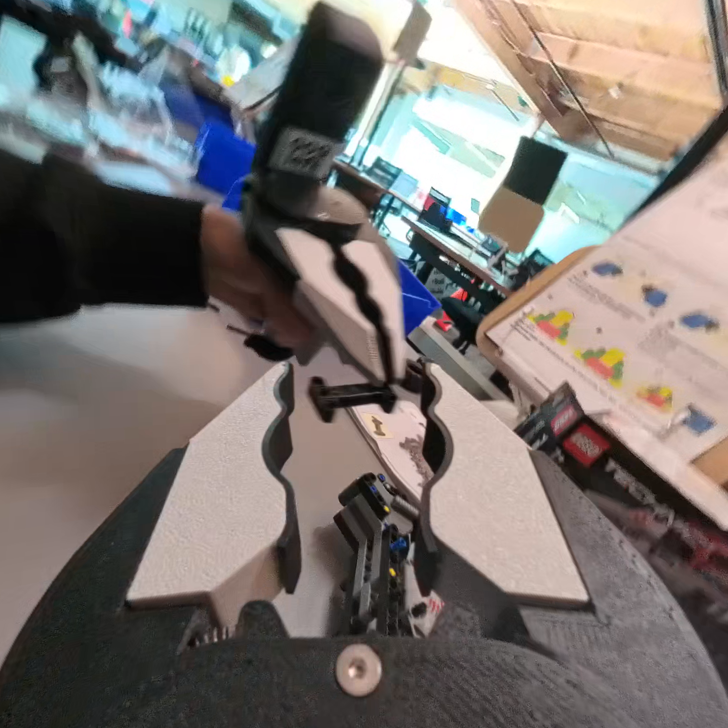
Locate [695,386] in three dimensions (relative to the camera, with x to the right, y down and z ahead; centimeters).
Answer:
(37.6, 3.0, 44.6)

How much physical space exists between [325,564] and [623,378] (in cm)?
42.8

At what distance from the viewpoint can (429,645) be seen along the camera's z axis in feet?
0.160

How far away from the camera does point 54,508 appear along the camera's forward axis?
203 mm

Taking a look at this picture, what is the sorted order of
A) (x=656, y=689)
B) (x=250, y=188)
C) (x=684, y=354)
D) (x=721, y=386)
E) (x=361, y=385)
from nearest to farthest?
(x=656, y=689)
(x=361, y=385)
(x=250, y=188)
(x=721, y=386)
(x=684, y=354)

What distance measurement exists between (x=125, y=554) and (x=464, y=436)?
0.075 m

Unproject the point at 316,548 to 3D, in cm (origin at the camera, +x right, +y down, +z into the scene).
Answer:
(-3.4, 13.3, 26.4)

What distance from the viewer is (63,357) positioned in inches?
11.63

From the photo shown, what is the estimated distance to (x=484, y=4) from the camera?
5.283m

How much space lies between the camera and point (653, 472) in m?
0.326

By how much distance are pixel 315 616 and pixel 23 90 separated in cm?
109.3

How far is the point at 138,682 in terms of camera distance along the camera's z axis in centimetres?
4.4

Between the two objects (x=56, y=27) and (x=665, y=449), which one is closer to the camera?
(x=665, y=449)

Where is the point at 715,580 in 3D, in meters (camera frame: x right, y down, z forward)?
(0.274, 0.171, 0.292)

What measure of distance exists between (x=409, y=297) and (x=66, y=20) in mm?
961

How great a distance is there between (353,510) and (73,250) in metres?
0.235

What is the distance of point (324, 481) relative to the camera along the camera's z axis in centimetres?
32.3

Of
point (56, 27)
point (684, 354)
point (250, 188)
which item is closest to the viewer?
point (250, 188)

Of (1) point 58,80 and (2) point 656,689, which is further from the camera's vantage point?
(1) point 58,80

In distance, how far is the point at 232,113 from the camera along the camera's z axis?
1.386m

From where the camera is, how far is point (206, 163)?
875mm

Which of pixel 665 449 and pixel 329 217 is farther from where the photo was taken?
pixel 665 449

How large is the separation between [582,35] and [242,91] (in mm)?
5808
